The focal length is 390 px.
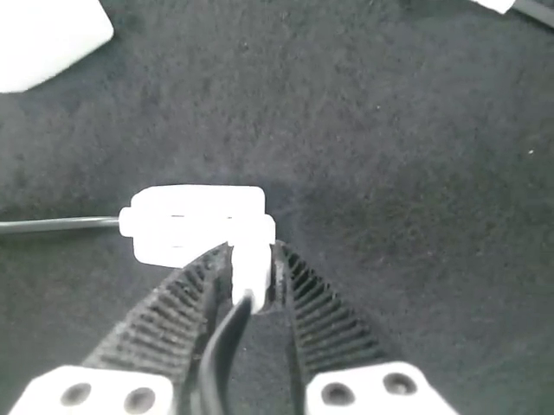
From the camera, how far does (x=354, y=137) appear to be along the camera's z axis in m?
0.154

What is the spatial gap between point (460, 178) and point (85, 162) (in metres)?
0.150

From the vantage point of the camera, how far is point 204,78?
152 mm

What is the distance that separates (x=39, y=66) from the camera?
137 mm

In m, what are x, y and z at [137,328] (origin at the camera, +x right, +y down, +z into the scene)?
(-0.030, 0.028, 0.088)

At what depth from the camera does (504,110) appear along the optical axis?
0.490 ft

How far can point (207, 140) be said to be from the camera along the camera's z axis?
0.515 ft

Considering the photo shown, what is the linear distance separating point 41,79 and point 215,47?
6.7 centimetres

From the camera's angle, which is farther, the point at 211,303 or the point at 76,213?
the point at 76,213

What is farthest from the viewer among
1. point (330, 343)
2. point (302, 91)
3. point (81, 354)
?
point (81, 354)

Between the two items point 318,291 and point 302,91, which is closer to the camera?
point 318,291

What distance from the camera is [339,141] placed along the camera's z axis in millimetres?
155

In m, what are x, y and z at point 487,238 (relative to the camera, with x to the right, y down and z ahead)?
(0.087, 0.015, 0.160)

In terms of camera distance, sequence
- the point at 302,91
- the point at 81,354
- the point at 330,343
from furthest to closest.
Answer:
1. the point at 81,354
2. the point at 302,91
3. the point at 330,343

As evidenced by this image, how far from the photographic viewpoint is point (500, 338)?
0.169 m

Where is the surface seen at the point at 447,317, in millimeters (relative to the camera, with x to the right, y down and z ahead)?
(74, 49, 168)

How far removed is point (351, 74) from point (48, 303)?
0.531 ft

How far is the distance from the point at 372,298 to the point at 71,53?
5.93 inches

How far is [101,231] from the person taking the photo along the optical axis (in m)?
0.167

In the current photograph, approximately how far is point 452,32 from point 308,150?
0.220 feet

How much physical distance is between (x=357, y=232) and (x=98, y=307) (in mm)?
118

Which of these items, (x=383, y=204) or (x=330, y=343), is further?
(x=383, y=204)

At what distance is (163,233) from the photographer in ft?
0.448
